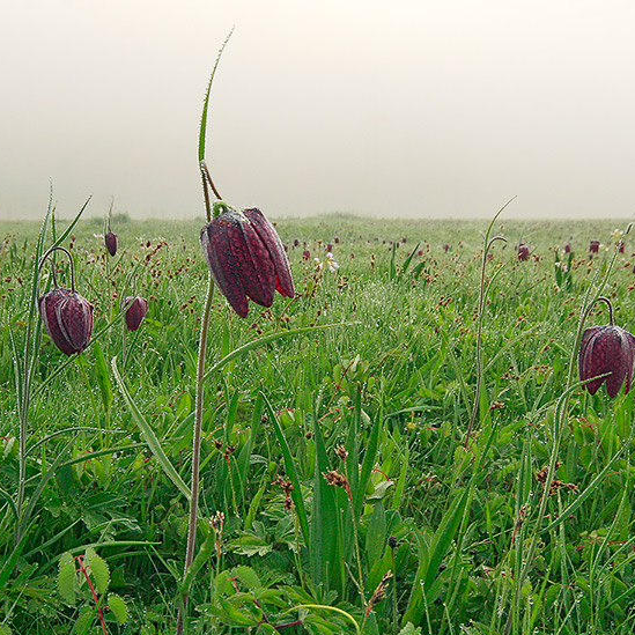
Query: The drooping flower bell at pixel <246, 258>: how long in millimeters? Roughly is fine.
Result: 43 mm
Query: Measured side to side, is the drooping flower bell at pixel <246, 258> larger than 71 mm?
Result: no
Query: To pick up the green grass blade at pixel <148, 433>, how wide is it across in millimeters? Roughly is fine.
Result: 4 mm
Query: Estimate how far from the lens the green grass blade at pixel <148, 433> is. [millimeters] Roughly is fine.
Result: 265 mm
